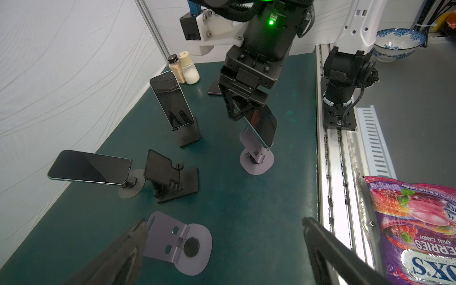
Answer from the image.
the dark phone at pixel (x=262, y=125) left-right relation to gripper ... right
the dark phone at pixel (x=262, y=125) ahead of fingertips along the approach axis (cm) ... 20.0
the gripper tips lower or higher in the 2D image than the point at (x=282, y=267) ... higher
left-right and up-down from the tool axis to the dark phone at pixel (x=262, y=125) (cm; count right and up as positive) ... 7.1, -2.4
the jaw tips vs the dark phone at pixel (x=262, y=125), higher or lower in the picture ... lower
